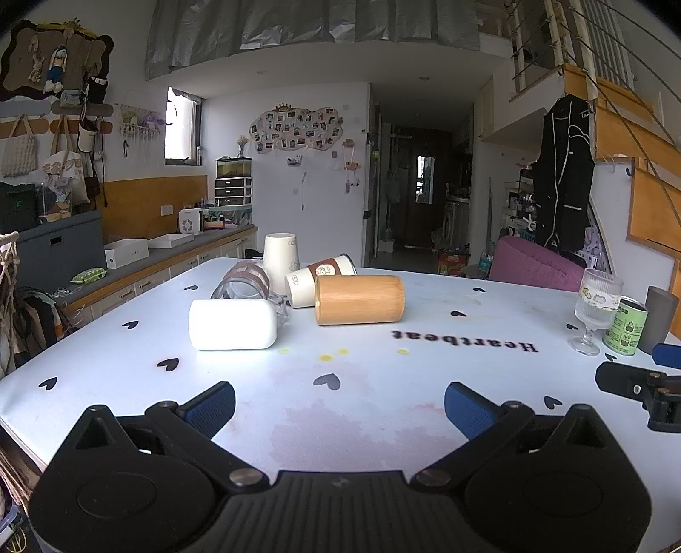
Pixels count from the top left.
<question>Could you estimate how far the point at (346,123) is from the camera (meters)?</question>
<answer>2.518</answer>
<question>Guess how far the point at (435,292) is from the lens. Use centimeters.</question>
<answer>59.5</answer>
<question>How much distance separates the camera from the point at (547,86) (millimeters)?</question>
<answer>944</answer>
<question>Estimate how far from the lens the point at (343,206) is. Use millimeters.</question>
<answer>2795</answer>
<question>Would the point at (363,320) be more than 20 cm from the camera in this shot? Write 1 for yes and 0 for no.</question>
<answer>1</answer>
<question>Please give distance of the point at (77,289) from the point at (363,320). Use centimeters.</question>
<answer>143.3</answer>
